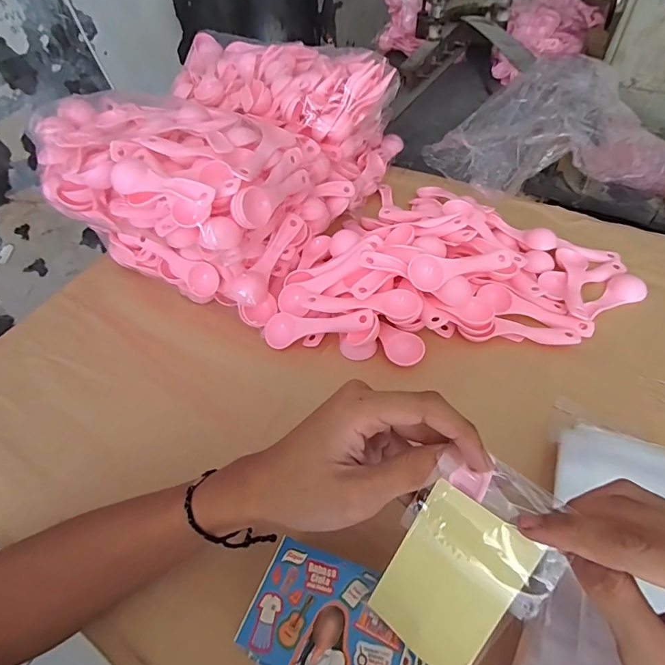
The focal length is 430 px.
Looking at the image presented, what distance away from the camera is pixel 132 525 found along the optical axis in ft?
0.914

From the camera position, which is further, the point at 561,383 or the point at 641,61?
the point at 641,61

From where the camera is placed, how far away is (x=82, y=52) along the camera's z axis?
33.32 inches

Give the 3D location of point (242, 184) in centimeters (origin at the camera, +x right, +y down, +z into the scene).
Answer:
(-8.2, -13.6, 37.9)

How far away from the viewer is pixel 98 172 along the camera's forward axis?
395mm

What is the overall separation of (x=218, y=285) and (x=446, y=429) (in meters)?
0.309

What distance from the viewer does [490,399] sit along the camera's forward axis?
0.384 m

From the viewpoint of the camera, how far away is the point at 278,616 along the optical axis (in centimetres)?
27.3

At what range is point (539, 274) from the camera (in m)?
0.461

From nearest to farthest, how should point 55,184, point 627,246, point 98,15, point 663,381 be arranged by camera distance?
point 663,381, point 55,184, point 627,246, point 98,15

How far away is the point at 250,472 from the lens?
0.256 meters

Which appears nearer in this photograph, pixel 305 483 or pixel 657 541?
pixel 657 541

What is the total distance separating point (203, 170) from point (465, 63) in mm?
747

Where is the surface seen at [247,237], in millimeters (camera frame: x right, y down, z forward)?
(-83, -95, 416)

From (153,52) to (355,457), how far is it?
3.736ft

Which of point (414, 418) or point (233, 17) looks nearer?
point (414, 418)

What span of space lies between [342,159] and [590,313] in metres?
0.332

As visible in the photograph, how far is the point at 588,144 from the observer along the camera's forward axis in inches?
17.57

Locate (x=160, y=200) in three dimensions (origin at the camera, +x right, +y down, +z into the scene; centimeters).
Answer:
(-15.9, -12.5, 39.1)

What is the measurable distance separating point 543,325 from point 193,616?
0.378 metres

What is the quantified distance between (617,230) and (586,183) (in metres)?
0.076

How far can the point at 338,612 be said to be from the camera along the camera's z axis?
27.2cm

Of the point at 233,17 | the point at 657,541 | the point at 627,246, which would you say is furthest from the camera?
the point at 233,17
